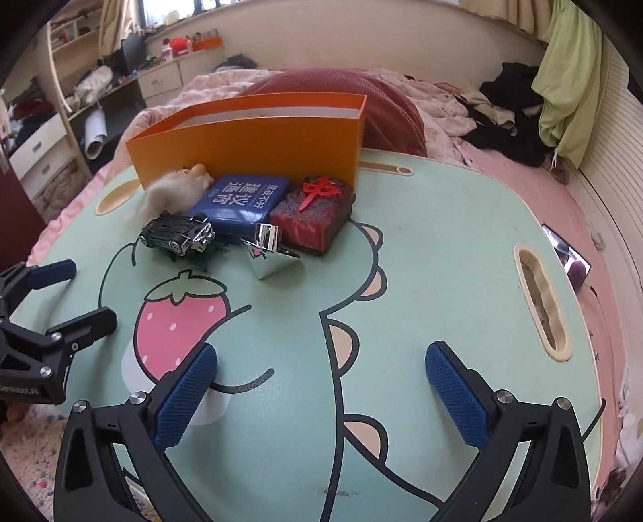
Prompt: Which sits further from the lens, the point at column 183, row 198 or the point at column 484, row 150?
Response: The point at column 484, row 150.

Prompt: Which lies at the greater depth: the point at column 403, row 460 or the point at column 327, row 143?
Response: The point at column 327, row 143.

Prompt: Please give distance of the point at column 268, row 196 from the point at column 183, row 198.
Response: 65 millimetres.

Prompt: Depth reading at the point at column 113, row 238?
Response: 177 millimetres.

